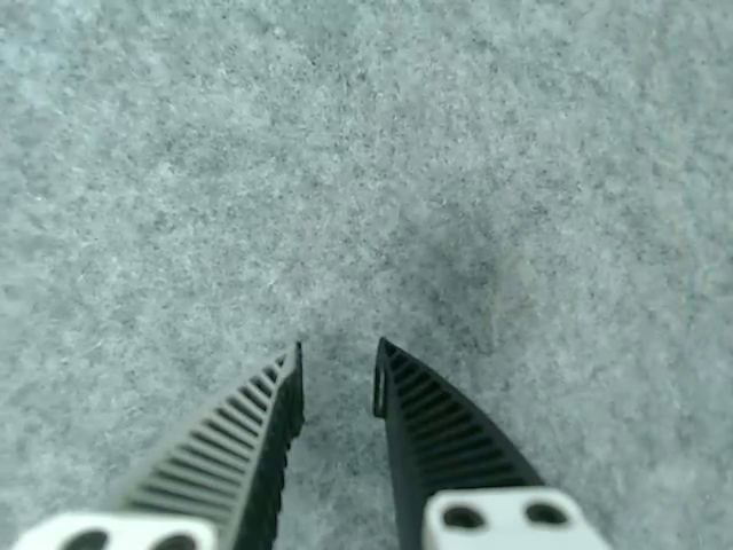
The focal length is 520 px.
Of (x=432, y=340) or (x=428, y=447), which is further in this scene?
(x=432, y=340)

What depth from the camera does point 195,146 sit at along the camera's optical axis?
0.461ft

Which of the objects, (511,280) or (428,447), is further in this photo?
(511,280)

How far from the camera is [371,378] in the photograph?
14.7 cm

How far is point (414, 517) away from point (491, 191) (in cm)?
10.1

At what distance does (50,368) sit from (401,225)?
9.9cm

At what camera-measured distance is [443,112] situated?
15.7cm

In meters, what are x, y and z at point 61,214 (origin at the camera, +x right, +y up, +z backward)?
(-0.074, 0.014, -0.133)

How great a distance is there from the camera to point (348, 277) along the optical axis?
0.15 metres

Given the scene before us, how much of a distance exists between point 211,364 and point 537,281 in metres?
0.10

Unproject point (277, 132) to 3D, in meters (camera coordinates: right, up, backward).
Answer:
(-0.021, 0.038, -0.146)

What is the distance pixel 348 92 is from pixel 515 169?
56 millimetres

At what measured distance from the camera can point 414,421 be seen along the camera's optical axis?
0.10 metres

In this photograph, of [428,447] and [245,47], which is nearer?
[428,447]

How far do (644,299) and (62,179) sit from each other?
172mm

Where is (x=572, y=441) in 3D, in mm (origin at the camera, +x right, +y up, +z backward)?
(66, -52, -159)

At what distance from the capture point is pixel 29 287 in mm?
130

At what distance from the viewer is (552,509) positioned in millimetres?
79

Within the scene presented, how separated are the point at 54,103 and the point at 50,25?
21 millimetres

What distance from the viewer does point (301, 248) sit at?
0.477 ft

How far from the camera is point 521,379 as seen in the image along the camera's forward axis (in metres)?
0.16
